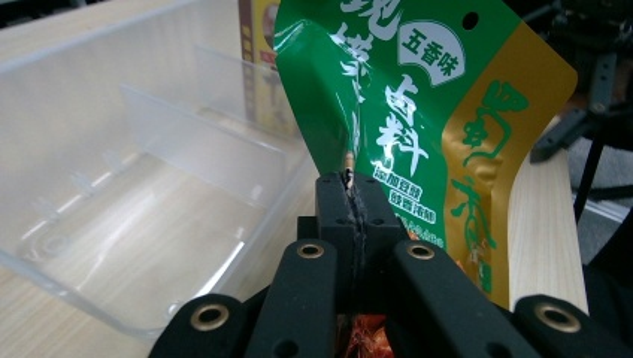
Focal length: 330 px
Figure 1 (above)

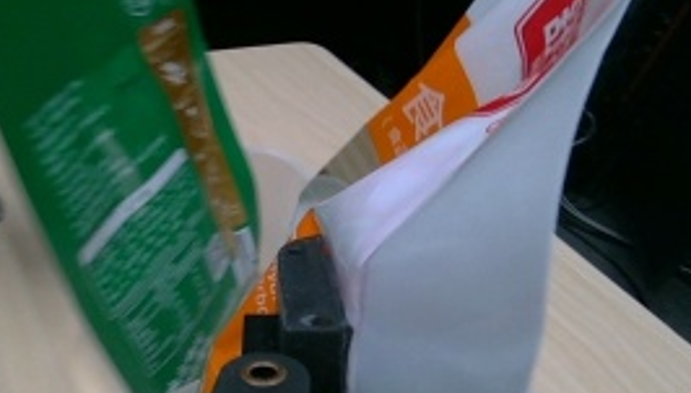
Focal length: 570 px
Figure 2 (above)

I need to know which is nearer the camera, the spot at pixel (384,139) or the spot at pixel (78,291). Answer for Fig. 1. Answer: spot at pixel (384,139)
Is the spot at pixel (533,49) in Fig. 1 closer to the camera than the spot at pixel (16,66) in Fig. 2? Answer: yes
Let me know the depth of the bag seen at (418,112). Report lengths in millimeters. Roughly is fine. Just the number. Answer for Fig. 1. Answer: 158
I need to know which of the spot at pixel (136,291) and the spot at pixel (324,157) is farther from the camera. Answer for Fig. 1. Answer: spot at pixel (136,291)
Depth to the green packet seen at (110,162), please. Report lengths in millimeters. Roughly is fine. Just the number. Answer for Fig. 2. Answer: 220
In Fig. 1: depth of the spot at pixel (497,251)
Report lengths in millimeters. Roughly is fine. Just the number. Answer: 159
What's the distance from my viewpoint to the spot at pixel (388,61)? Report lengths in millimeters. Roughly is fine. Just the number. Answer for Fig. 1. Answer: 153
